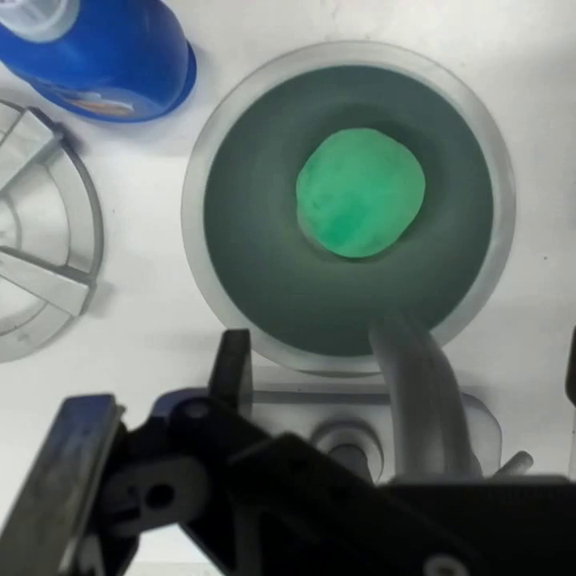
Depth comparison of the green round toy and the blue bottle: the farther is the green round toy.
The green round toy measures 6.4 centimeters across.
